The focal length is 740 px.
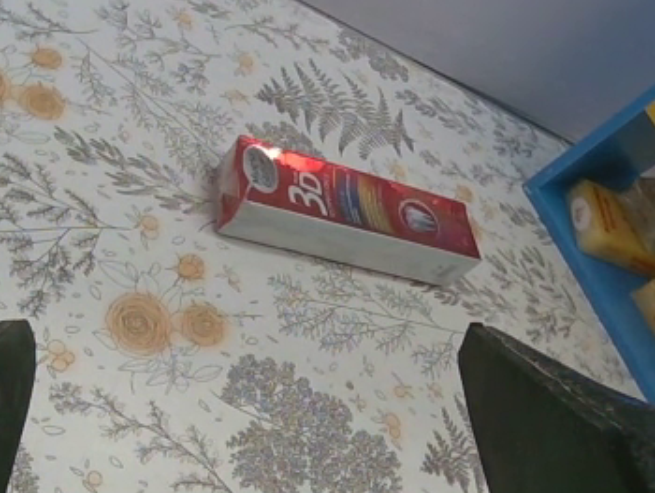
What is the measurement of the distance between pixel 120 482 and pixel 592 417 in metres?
0.315

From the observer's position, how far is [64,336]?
0.385 meters

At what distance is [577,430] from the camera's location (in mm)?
101

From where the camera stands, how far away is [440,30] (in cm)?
74.2

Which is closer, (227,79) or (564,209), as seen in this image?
(227,79)

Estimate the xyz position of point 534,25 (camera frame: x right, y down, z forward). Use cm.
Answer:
(20.0, -21.6, 74.0)

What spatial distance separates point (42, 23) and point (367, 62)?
303 millimetres

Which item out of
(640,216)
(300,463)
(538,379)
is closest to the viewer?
(538,379)

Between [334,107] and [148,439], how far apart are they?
337 millimetres

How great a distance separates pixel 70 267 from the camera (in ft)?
1.340

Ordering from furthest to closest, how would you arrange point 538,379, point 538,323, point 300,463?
point 538,323 → point 300,463 → point 538,379

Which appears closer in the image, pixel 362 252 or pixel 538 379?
pixel 538 379

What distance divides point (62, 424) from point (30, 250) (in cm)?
10.1

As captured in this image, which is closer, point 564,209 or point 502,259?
point 502,259

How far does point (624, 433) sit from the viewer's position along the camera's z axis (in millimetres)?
93

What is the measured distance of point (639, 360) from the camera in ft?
2.164

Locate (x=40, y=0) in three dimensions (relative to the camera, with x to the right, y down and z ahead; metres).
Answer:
(-0.202, -0.172, 0.498)

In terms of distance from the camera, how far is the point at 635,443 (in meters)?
0.090

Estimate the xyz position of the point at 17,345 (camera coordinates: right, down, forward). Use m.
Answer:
(-0.060, 0.019, 0.136)

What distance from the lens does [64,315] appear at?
392 mm

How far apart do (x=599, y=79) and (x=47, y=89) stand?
0.576 meters

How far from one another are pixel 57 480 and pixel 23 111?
23.0 centimetres

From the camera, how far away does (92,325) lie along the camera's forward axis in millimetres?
398
